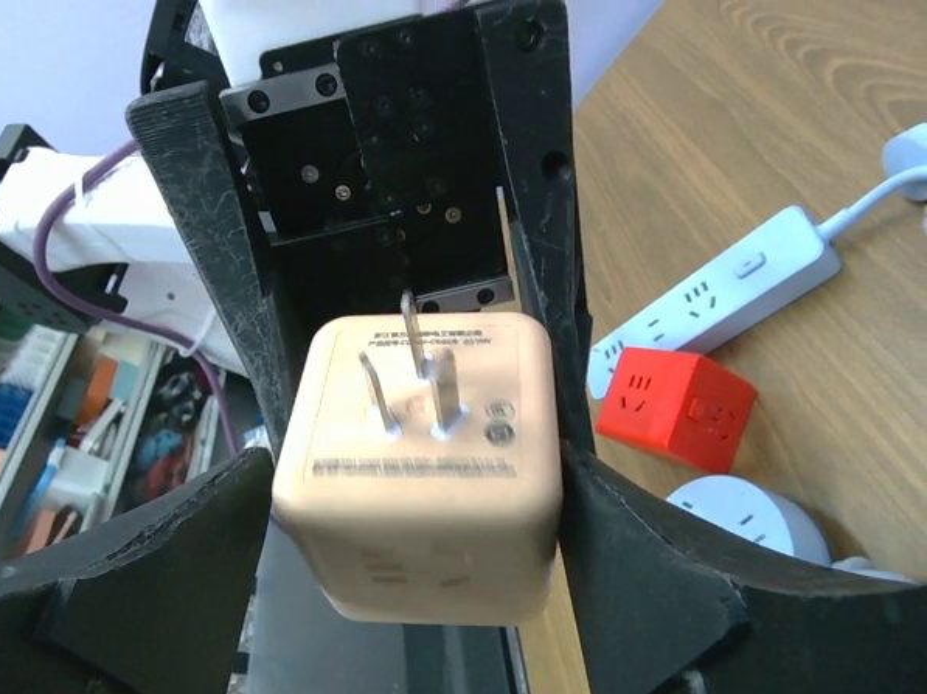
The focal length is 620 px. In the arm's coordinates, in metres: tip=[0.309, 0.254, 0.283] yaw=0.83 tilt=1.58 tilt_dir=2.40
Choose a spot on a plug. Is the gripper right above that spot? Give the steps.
Plug: at (423, 468)
Where the gripper would land: (869, 649)
Gap right in the image ≈ 0.021 m, ignoring height (the point only appears left of the landing spot because of the viewpoint)
Gap up in the image ≈ -0.019 m, ignoring height (the point only appears above the landing spot because of the viewpoint)
Image right, in the arm's axes = (cos(yaw), sin(yaw)) = (cos(0.83), sin(0.83)) = (0.675, 0.738)
Image up, in the arm's axes = (-sin(yaw), cos(yaw)) = (-0.738, 0.675)
Move = gap right × image right + gap up × image up = 0.021 × (0.675, 0.738) + (-0.019) × (-0.738, 0.675) = (0.028, 0.003) m
New position = tip + move = (0.309, 0.254) + (0.028, 0.003) = (0.337, 0.257) m
Distance to move = √(0.028² + 0.003²) = 0.028 m
Lined up (within 0.02 m)? 0.028 ≥ 0.02, so no
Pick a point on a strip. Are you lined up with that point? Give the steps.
Strip: at (710, 297)
Where the gripper would land: (869, 649)
Gap right in the image ≈ 0.008 m, ignoring height (the point only appears left of the landing spot because of the viewpoint)
Gap up in the image ≈ 0.200 m
Image right, in the arm's axes = (cos(yaw), sin(yaw)) = (cos(0.83), sin(0.83)) = (0.675, 0.738)
Image up, in the arm's axes = (-sin(yaw), cos(yaw)) = (-0.738, 0.675)
Move = gap right × image right + gap up × image up = 0.008 × (0.675, 0.738) + 0.200 × (-0.738, 0.675) = (-0.142, 0.141) m
New position = tip + move = (0.309, 0.254) + (-0.142, 0.141) = (0.167, 0.395) m
Distance to move = √((-0.142)² + 0.141²) = 0.200 m
Lined up (within 0.02 m)? 0.200 ≥ 0.02, so no
